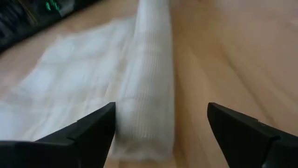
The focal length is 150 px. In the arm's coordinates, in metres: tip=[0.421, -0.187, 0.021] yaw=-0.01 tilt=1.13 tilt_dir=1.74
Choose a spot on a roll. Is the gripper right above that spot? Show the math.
Roll: pixel (146, 112)
Where the gripper would land: (173, 129)
Gap right in the picture ≈ -0.011 m
Gap up in the picture ≈ -0.003 m
Picture right, in the arm's axes = (cos(yaw), sin(yaw)) = (cos(-0.01), sin(-0.01)) = (1.000, -0.010)
Picture up, in the arm's axes = (-sin(yaw), cos(yaw)) = (0.010, 1.000)
Move = gap right × picture right + gap up × picture up = -0.011 × (1.000, -0.010) + (-0.003) × (0.010, 1.000) = (-0.011, -0.003) m
New position = tip + move = (0.421, -0.187) + (-0.011, -0.003) = (0.410, -0.190) m
Distance to move = √((-0.011)² + (-0.003)²) = 0.011 m
Lined up (within 0.02 m)? 0.011 < 0.02, so yes
